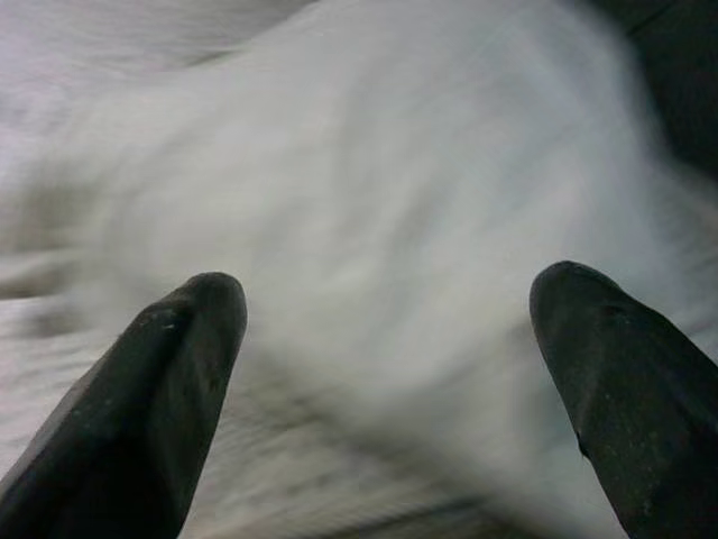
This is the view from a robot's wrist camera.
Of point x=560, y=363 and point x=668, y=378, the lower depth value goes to point x=668, y=378.
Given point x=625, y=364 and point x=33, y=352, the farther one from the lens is point x=33, y=352.
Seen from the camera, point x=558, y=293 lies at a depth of 9 cm.
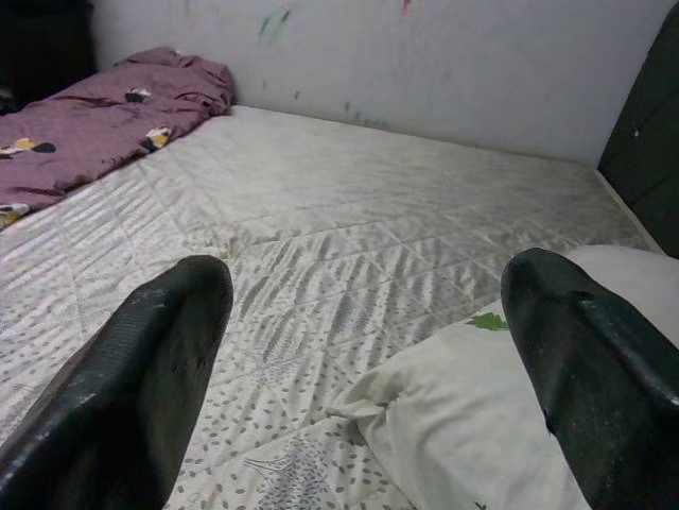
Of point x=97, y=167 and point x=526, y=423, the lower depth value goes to point x=526, y=423.
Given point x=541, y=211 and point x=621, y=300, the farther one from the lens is point x=541, y=211.
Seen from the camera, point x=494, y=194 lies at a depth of 112 cm.
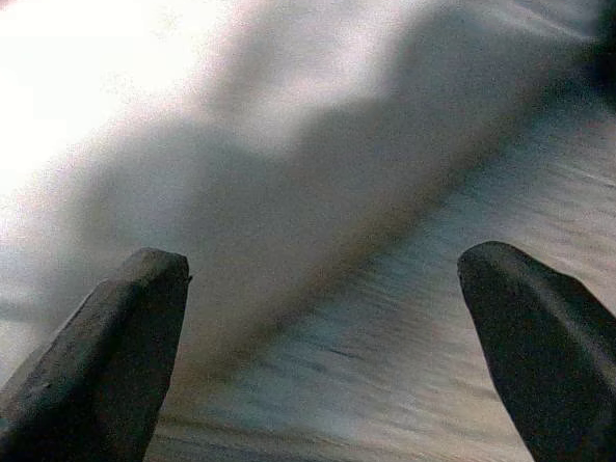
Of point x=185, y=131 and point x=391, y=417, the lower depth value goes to point x=185, y=131.
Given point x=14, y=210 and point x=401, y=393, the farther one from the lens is point x=401, y=393.
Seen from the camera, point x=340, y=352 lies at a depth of 24 cm.
